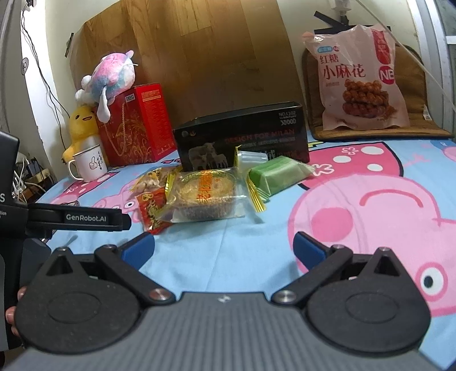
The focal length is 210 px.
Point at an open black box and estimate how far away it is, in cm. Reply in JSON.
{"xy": [242, 137], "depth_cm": 30.1}
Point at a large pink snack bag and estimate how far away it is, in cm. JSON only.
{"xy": [359, 80], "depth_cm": 33.1}
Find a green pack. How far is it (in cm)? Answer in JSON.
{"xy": [276, 174], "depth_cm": 24.3}
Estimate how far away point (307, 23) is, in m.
0.382
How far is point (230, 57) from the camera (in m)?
0.461
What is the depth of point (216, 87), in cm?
51.3
